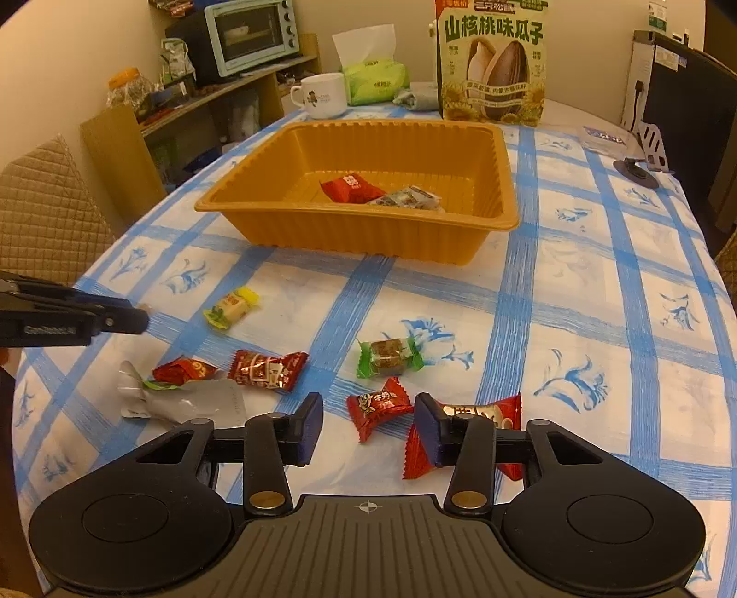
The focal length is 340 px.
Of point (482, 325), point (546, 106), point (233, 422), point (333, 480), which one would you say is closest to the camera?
point (333, 480)

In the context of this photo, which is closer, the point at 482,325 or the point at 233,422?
the point at 233,422

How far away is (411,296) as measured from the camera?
26.7 centimetres

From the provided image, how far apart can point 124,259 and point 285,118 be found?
464 mm

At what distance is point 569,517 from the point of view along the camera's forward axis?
4.7 cm

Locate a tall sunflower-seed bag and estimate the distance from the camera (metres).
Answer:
(493, 62), 0.423 metres

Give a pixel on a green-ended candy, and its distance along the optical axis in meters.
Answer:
(389,357), 0.219 meters

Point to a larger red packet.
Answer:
(488, 414)

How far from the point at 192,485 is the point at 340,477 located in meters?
0.14

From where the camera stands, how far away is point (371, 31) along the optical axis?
52.8 centimetres

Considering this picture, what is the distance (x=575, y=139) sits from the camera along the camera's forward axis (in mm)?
475

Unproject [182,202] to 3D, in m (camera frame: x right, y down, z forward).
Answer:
(-0.271, -0.170, 0.430)

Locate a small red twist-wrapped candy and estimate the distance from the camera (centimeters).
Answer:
(378, 407), 19.1 centimeters

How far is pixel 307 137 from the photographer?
0.40 metres

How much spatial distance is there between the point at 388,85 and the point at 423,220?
0.56 metres

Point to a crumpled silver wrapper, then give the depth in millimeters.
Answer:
(184, 403), 202 millimeters

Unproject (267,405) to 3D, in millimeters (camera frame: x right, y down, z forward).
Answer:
(-67, 59, 219)

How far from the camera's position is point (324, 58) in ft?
3.82

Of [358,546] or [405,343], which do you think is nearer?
[358,546]

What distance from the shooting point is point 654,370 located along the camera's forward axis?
19.8cm

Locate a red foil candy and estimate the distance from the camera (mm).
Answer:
(266,369), 220 mm

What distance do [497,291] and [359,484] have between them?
179mm

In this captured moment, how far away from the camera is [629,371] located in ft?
0.66
